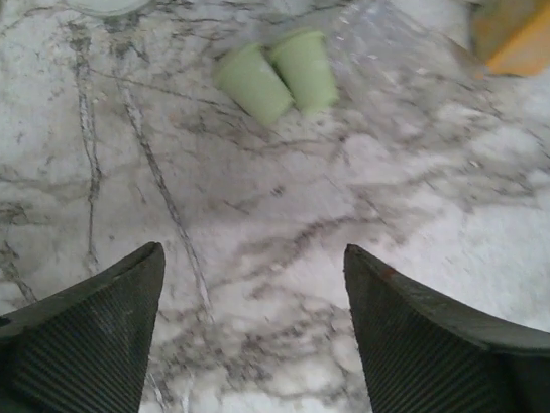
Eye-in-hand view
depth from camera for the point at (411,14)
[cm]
26.4
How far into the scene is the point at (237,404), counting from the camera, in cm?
21.4
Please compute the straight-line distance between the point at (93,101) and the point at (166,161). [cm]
6.1
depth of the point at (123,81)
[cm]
24.5
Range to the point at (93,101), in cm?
24.1
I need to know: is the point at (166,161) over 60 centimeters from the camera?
no
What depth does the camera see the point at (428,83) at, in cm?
25.5
